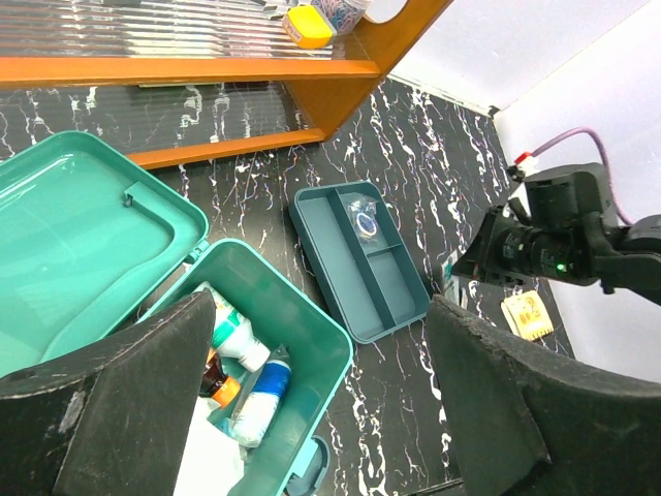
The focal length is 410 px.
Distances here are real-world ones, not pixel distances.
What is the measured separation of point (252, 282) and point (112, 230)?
0.414 ft

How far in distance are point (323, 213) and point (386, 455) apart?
0.32 meters

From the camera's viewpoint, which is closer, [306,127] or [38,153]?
[38,153]

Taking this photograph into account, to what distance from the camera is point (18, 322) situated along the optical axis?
0.28 m

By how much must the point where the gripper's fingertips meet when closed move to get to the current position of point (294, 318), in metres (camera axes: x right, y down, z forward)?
(-0.024, 0.045, 0.232)

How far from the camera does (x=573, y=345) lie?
2.538 feet

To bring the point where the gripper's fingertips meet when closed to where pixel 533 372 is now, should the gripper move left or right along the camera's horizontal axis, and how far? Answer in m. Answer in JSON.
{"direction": "right", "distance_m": 0.042}

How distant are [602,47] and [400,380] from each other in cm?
80.4

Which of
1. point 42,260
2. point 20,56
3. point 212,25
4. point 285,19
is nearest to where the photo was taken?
point 20,56

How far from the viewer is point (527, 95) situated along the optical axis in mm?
948

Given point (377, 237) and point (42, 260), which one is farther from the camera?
point (377, 237)

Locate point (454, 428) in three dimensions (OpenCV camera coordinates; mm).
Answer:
(38, 51, 115)

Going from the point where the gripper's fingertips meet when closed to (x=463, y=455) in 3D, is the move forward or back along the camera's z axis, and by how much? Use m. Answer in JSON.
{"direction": "back", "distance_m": 0.041}

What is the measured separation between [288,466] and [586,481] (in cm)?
27.2

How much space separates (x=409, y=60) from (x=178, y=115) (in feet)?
1.71

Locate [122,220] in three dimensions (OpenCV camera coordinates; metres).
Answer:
(-0.170, -0.026, 0.340)

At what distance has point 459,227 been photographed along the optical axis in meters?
0.72

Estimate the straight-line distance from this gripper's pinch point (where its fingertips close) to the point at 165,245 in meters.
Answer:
0.23

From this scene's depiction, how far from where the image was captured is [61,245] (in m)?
0.32

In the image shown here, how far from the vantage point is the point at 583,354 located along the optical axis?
2.531ft

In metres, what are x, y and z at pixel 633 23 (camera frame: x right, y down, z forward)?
(0.600, -0.440, 0.774)

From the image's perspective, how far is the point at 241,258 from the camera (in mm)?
358

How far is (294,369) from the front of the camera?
1.366 ft

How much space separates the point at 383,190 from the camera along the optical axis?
65.6 cm

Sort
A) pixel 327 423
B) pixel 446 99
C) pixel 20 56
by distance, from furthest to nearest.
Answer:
pixel 446 99
pixel 327 423
pixel 20 56

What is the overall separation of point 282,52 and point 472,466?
0.42 meters

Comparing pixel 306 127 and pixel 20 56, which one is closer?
pixel 20 56
